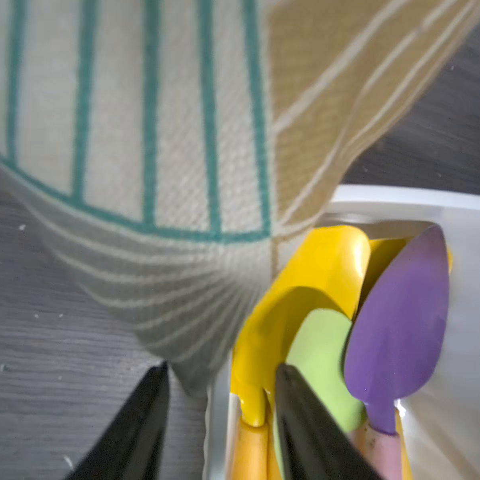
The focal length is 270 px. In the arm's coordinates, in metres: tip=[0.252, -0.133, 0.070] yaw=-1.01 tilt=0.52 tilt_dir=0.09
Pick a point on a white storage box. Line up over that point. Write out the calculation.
White storage box: at (475, 417)
Going straight down, the gripper lands at: (214, 384)
Offset right in the picture ~ 0.157 m
Offset up in the picture ~ -0.049 m
Picture right, in the arm's axes = (cos(yaw), sin(yaw)) = (cos(-1.01), sin(-1.01)) = (0.532, -0.847)
Picture up, in the arm's axes = (-sin(yaw), cos(yaw)) = (0.847, 0.532)
Move = offset right * picture right + offset up * picture up = 0.157 * (0.532, -0.847) + (-0.049) * (0.847, 0.532) = (0.042, -0.159) m
Goal = tip + move = (0.252, -0.133) + (0.042, -0.159) = (0.294, -0.292) m
Length of the move = sqrt(0.042**2 + (-0.159)**2) = 0.164 m
Already lined up (within 0.02 m)? 0.164 >= 0.02, so no
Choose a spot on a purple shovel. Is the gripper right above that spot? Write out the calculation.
Purple shovel: at (398, 334)
Going straight down, the gripper lands at: (214, 384)
Offset right in the picture ~ 0.111 m
Offset up in the picture ~ -0.002 m
Picture right, in the arm's axes = (cos(yaw), sin(yaw)) = (cos(-1.01), sin(-1.01)) = (0.532, -0.847)
Picture up, in the arm's axes = (-sin(yaw), cos(yaw)) = (0.847, 0.532)
Move = offset right * picture right + offset up * picture up = 0.111 * (0.532, -0.847) + (-0.002) * (0.847, 0.532) = (0.057, -0.095) m
Goal = tip + move = (0.252, -0.133) + (0.057, -0.095) = (0.309, -0.228) m
Length of the move = sqrt(0.057**2 + (-0.095)**2) = 0.111 m
Lined up (within 0.02 m)? 0.111 >= 0.02, so no
